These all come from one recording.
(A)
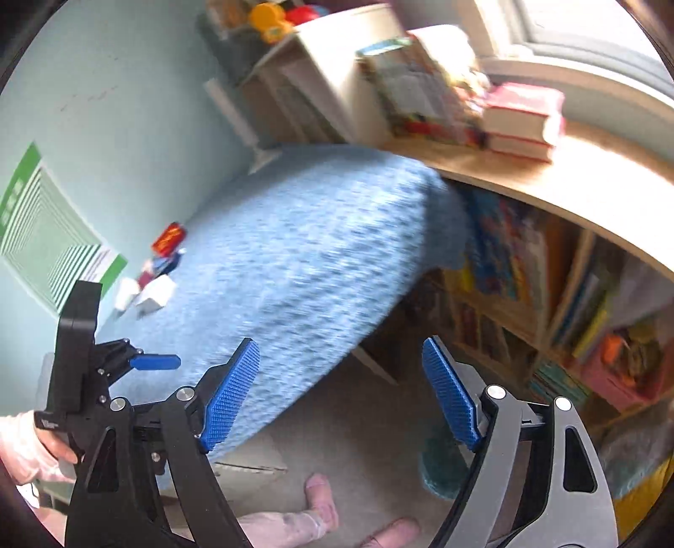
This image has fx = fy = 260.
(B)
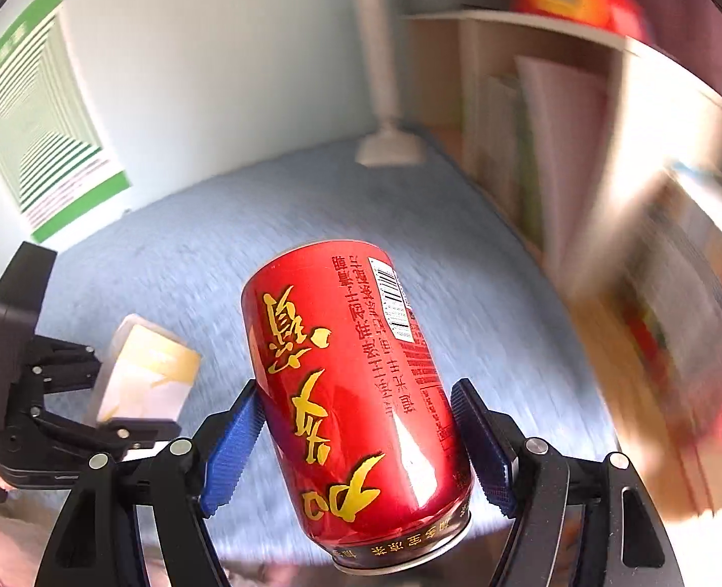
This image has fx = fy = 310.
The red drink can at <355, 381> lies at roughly 9 centimeters from the camera.
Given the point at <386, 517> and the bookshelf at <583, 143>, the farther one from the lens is the bookshelf at <583, 143>.
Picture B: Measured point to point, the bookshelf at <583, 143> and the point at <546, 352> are 21 centimeters apart.
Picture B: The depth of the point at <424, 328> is 29 centimeters.
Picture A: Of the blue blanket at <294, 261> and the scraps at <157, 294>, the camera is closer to the blue blanket.
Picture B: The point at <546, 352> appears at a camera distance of 25 centimeters.
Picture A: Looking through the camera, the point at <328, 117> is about 44 centimeters away.
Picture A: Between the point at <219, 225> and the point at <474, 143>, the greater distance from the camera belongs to the point at <219, 225>.
